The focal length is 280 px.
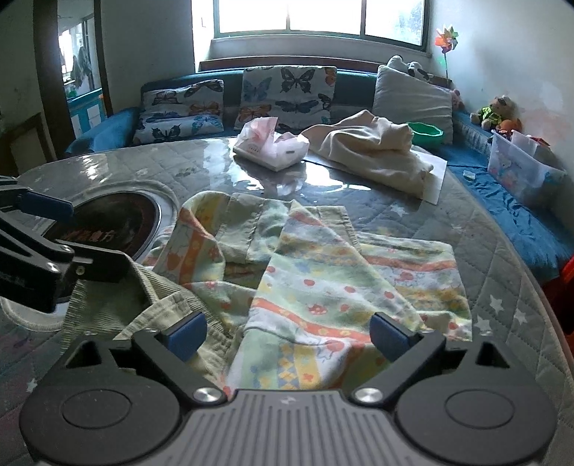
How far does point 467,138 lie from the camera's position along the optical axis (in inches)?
57.08

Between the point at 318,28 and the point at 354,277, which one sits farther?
the point at 318,28

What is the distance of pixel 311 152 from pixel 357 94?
1500 millimetres

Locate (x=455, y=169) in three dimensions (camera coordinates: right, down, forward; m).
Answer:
(0.859, -0.335, 1.198)

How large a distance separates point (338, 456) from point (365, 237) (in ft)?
0.921

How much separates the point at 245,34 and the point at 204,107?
114.8 cm

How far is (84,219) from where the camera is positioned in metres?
0.349

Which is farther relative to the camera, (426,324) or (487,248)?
(487,248)

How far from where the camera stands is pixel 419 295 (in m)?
0.234

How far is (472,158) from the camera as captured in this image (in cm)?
135.9

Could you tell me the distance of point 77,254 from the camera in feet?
0.362

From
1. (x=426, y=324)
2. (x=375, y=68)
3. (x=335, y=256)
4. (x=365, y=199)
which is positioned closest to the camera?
(x=426, y=324)

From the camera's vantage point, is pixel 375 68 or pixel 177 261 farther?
pixel 375 68

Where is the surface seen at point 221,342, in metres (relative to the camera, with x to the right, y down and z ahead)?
(-0.044, 0.072, 0.168)

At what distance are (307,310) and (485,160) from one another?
1.682m

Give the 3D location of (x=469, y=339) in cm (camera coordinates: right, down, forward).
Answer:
(15.4, 8.7, 18.2)

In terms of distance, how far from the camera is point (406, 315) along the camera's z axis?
19.0 cm

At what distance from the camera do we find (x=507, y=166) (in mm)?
1050

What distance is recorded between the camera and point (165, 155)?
20.31 inches

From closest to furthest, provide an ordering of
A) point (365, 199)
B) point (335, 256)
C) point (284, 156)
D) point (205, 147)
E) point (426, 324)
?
point (426, 324) < point (335, 256) < point (365, 199) < point (284, 156) < point (205, 147)

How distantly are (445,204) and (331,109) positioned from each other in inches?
60.91

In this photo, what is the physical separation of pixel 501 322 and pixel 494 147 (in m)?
1.419

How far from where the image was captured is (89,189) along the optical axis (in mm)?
427
